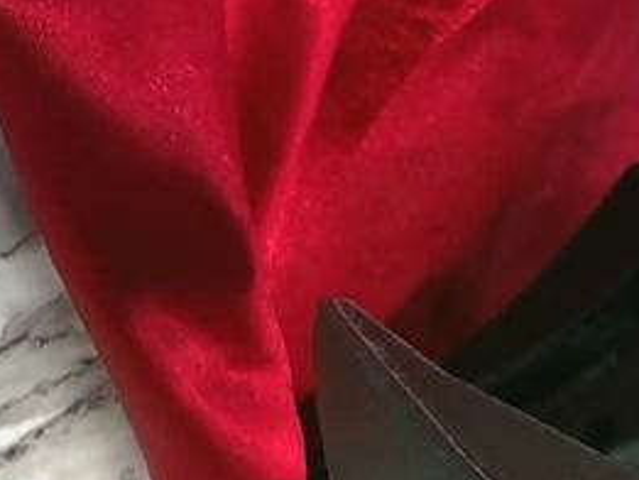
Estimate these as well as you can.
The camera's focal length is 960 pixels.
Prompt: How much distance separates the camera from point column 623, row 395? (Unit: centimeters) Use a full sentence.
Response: The camera is separated from point column 623, row 395 by 19.6 centimeters.

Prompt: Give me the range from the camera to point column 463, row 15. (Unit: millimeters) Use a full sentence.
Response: Relative to the camera, point column 463, row 15 sits at a depth of 188 millimeters.

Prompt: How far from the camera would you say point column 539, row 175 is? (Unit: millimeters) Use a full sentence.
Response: The z-distance from the camera to point column 539, row 175 is 253 millimeters.

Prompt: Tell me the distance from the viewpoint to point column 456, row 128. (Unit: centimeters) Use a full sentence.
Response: Point column 456, row 128 lies at roughly 22.3 centimeters from the camera.

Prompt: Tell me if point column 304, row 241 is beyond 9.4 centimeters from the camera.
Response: yes

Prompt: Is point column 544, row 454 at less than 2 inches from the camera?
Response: no

